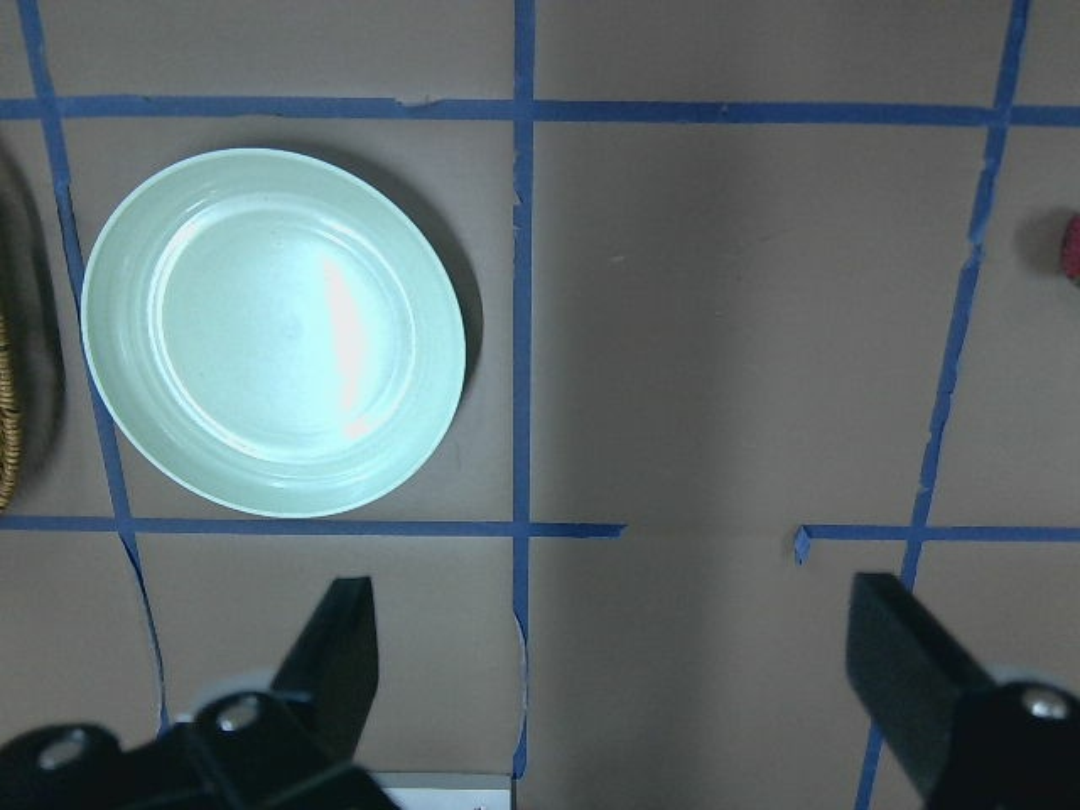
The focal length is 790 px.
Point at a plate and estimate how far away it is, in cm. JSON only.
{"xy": [275, 336], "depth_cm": 42.6}
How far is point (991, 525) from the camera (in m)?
0.474
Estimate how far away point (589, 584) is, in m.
0.487
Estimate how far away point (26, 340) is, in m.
0.434
